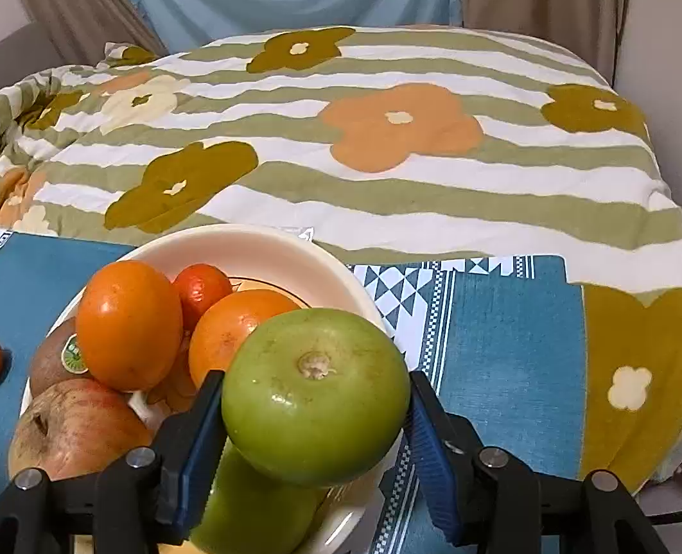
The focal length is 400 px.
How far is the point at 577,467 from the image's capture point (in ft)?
0.441

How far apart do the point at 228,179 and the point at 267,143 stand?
0.102 m

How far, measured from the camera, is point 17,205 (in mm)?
760

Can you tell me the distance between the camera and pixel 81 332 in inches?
5.66

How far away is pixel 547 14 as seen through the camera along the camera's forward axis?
0.902 meters

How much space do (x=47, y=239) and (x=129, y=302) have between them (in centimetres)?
27.3

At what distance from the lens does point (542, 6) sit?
34.60 inches

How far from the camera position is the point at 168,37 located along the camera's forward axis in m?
1.315

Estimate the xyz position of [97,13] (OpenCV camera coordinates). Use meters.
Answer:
(-1.010, -1.143, 1.160)

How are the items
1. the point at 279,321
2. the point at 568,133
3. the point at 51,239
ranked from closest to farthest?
the point at 279,321
the point at 51,239
the point at 568,133

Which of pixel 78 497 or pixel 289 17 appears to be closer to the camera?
pixel 78 497

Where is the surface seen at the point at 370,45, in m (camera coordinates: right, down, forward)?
(0.079, -0.563, 0.840)

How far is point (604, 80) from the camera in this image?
2.375 ft

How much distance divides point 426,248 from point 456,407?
324 millimetres

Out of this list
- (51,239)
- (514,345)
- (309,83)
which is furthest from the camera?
(309,83)

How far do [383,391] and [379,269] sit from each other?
0.133 meters

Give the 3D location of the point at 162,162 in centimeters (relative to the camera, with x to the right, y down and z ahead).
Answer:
(-34.9, -22.9, 69.9)

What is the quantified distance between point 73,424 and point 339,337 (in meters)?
0.107

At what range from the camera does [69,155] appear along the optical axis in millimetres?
837

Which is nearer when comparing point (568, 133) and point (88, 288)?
point (88, 288)

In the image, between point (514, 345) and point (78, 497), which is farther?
point (514, 345)

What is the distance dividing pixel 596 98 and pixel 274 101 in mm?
668

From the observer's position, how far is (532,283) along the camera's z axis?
20.0cm
